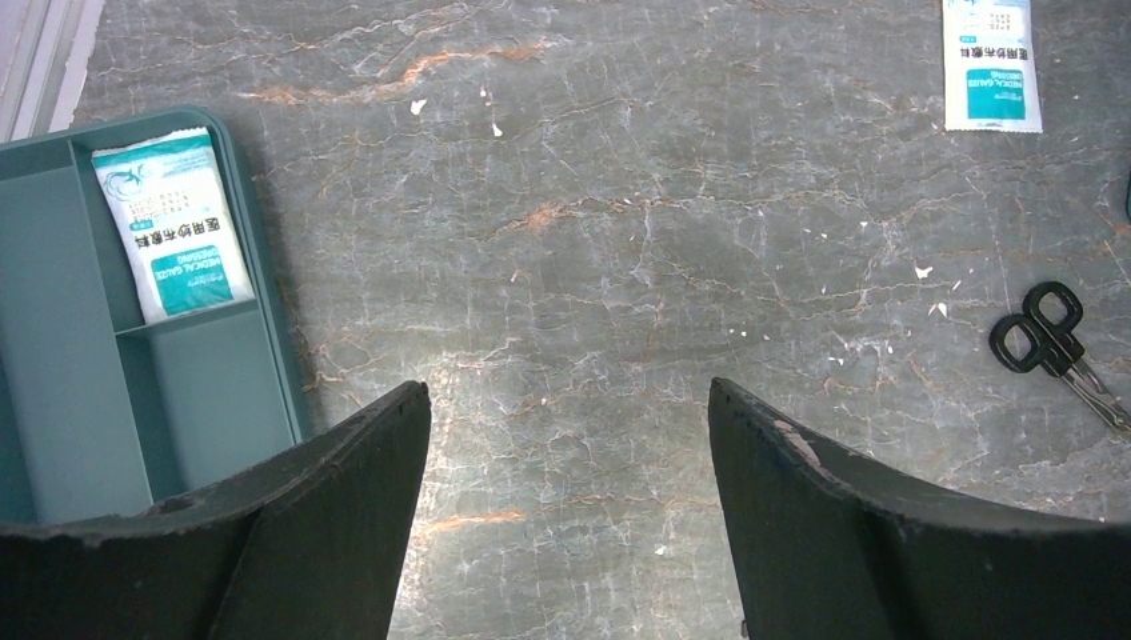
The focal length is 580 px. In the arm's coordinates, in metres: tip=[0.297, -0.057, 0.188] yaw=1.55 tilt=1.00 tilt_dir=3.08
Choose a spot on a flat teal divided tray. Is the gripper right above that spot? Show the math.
Flat teal divided tray: at (54, 335)
Going straight down, the gripper lands at: (549, 390)
Error right in the image ~ -0.269 m
Error up in the image ~ 0.030 m
Image right, in the arm's axes = (cos(yaw), sin(yaw)) = (cos(1.55), sin(1.55)) = (0.021, 1.000)
Image up, in the arm's axes = (-sin(yaw), cos(yaw)) = (-1.000, 0.021)
Move = error right * image right + error up * image up = -0.269 * (0.021, 1.000) + 0.030 * (-1.000, 0.021) = (-0.036, -0.268) m
Goal = tip + move = (0.297, -0.057) + (-0.036, -0.268) = (0.261, -0.325) m
Distance to move = sqrt((-0.036)**2 + (-0.268)**2) = 0.270 m
Lined up (within 0.02 m)? 0.270 >= 0.02, so no
